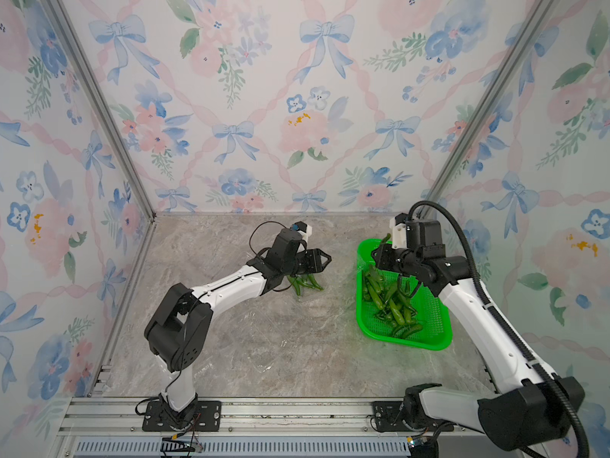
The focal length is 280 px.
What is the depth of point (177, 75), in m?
0.844
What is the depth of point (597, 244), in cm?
59.0
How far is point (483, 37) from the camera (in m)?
0.766
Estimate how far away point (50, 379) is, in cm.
70.3
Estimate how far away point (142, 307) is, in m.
0.963
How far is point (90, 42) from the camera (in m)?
0.769
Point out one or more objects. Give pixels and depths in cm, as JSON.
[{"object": "left aluminium corner post", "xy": [72, 31], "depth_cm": 74.0}]
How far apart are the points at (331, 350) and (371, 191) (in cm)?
67.1
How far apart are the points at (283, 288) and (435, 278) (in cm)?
29.7
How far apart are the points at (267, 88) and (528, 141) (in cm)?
76.4
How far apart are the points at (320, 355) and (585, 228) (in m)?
0.693
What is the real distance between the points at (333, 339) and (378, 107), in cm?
75.6
